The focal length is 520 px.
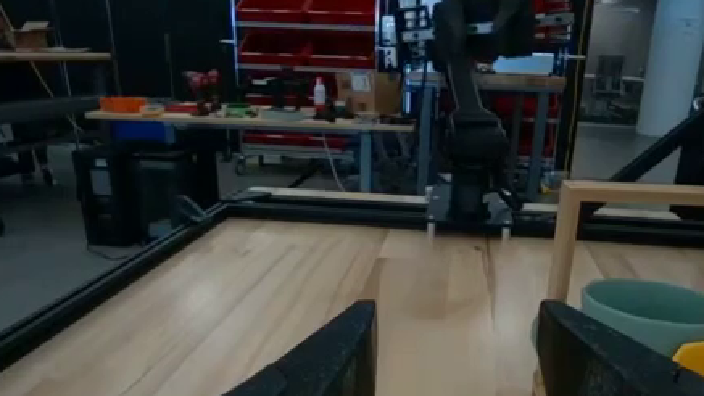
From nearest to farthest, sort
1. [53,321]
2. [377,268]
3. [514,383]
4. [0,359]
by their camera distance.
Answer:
[514,383], [0,359], [53,321], [377,268]

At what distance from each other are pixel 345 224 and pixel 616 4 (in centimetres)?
397.0

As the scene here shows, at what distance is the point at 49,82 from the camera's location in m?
4.07

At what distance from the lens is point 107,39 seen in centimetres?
427.1

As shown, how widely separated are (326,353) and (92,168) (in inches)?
140.65

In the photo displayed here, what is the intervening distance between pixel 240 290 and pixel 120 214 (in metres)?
3.02

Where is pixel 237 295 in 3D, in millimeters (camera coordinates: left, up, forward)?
(109, -95, 516)

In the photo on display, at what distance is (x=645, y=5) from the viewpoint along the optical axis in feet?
12.56

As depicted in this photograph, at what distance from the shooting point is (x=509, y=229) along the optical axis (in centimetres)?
74.6

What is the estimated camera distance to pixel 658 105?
3.84 m

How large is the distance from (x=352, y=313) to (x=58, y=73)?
466.4 centimetres

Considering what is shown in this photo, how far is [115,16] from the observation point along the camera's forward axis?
423.7cm

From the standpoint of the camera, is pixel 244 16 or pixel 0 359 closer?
pixel 0 359

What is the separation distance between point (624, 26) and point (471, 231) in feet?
12.87

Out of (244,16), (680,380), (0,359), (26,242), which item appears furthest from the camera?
(244,16)

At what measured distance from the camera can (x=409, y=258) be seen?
61.2cm

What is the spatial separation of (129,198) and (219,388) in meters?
3.19

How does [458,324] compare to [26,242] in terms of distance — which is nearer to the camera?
[458,324]

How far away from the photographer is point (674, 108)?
380.2cm

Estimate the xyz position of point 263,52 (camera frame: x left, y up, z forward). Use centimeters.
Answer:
(58.7, 98.8, 374.9)

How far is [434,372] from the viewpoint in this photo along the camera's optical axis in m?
0.39

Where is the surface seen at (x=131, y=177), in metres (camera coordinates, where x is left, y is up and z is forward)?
(1.302, 0.112, 3.317)
